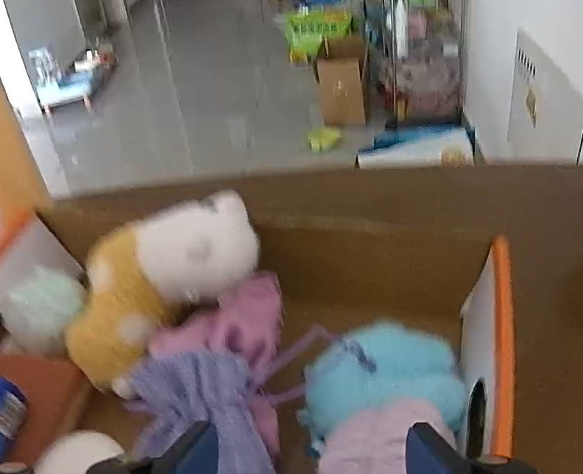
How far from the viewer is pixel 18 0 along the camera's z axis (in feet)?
7.764

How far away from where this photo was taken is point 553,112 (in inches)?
41.27

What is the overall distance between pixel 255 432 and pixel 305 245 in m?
0.128

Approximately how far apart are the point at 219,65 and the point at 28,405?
273.7cm

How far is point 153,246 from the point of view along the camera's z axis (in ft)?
1.020

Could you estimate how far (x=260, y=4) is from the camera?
3641 mm

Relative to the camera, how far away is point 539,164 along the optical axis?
0.470m

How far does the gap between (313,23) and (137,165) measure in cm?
107.2

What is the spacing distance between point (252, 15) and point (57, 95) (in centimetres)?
145.6

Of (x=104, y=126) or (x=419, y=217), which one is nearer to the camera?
(x=419, y=217)

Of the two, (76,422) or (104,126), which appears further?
(104,126)

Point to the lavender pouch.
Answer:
(217, 422)

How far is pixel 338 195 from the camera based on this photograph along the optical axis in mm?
458

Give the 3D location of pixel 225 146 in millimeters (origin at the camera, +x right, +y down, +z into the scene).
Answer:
(-259, -360, 2137)

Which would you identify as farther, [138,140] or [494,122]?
[138,140]

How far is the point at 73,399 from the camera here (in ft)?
0.965

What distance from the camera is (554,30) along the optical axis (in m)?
1.003

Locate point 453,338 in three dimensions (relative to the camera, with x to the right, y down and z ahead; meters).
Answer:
(0.099, 0.061, 0.322)
